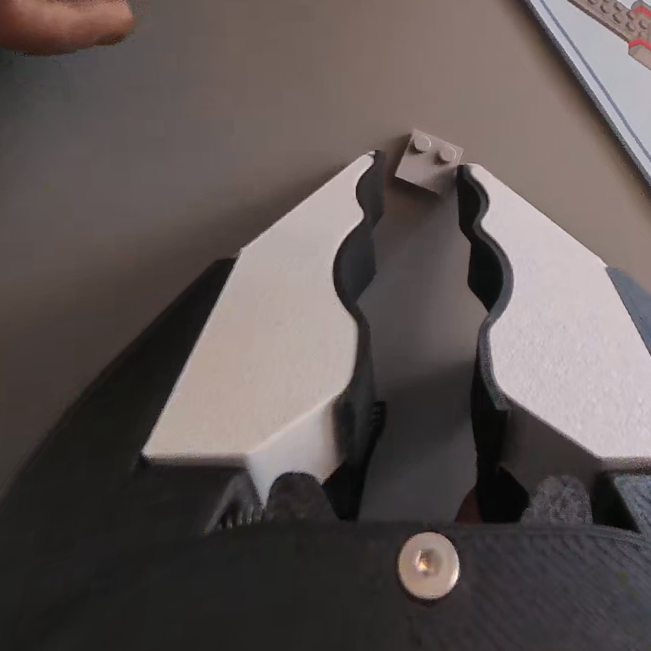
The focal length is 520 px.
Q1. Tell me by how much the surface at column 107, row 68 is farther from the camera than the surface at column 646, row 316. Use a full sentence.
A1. Relative to the camera, the surface at column 107, row 68 is deeper than the surface at column 646, row 316 by 7.9 cm.

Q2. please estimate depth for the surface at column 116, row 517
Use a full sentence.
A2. In camera coordinates, the surface at column 116, row 517 has a depth of 6.9 cm.

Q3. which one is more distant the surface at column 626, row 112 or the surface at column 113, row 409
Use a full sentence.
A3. Of the two, the surface at column 626, row 112 and the surface at column 113, row 409, the farther is the surface at column 626, row 112.

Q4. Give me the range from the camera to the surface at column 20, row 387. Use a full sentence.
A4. The distance from the camera to the surface at column 20, row 387 is 15.9 cm.

